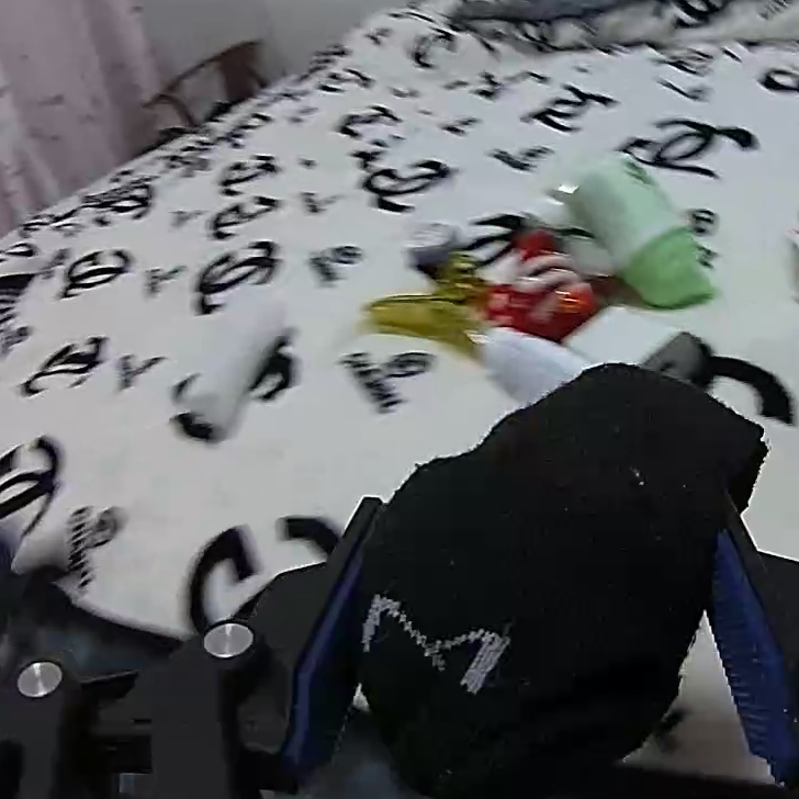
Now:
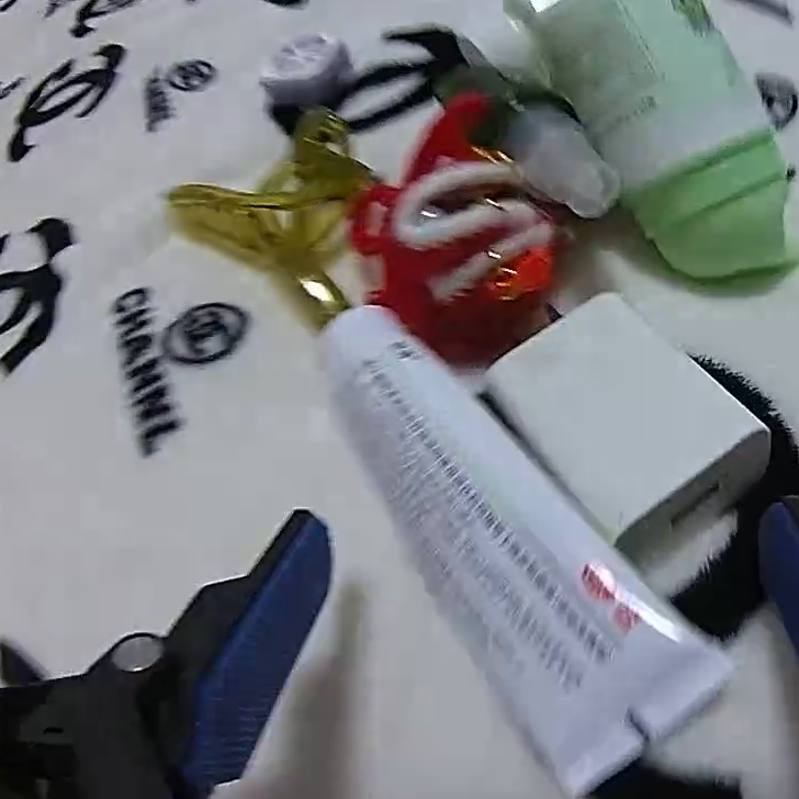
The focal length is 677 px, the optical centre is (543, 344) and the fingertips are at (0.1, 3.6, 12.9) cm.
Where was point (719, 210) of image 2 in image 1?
[664, 266]
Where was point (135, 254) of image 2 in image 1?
[347, 340]
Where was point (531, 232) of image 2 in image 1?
[579, 284]
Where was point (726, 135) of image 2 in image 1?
[661, 230]
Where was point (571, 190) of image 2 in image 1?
[594, 268]
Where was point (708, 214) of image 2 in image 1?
[659, 270]
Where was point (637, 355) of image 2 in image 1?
[632, 324]
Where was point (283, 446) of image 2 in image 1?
[467, 399]
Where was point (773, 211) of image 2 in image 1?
[691, 264]
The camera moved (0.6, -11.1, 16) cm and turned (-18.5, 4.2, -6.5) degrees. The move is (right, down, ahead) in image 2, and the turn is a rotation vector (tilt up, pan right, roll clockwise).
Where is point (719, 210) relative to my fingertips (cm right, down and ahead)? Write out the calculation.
Match in image 1: (664, 266)
Lens distortion: small
Without the rotation = (664, 266) rotated by (18.5, -4.2, 6.5) degrees = (644, 43)
Shift in y = 43 - 210 = -167 px
Pixels from centre = 43 - 344 = -301 px
Depth = (focal length * move down - pixels from centre * move ahead) / shift = (677 * (-11.1) - (-301) * 16) / (-167) = (-7514.7 - (-4816)) / (-167) = -2698.7 / (-167) = 16.2 cm
Right of the camera ≈ 4.3 cm
Down from the camera ≈ -3.3 cm
Offset = (right, down, depth) - fingertips = (4.3, -3.3, 16.2) - (0.1, 3.6, 12.9) = (4.2, -6.9, 3.3) cm
Would closing now pinch that exact spot? no
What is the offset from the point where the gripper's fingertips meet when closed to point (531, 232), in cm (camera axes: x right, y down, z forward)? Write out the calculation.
Match in image 1: (579, 284)
Lens distortion: small
Without the rotation = (579, 284) rotated by (18.5, -4.2, 6.5) degrees = (550, 52)
Shift in y = 52 - 232 = -180 px
Pixels from centre = 52 - 344 = -292 px
Depth = (focal length * move down - pixels from centre * move ahead) / shift = (677 * (-11.1) - (-292) * 16) / (-180) = (-7514.7 - (-4672)) / (-180) = -2842.7 / (-180) = 15.8 cm
Right of the camera = (x - centre x) * depth / focal length = (531 - 543) * 15.8 / 677 = -0.3 cm
Down from the camera = (y - centre y) * depth / focal length = (232 - 344) * 15.8 / 677 = -2.6 cm
Offset = (right, down, depth) - fingertips = (-0.3, -2.6, 15.8) - (0.1, 3.6, 12.9) = (-0.4, -6.2, 2.9) cm
Would closing now pinch that exact spot? no
